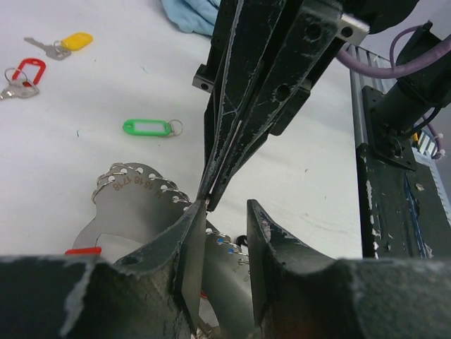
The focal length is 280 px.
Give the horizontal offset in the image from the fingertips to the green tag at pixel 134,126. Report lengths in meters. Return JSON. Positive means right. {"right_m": -0.095}
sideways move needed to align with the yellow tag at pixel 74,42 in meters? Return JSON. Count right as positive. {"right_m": -0.188}
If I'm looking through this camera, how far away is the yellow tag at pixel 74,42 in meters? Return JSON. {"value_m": 0.336}
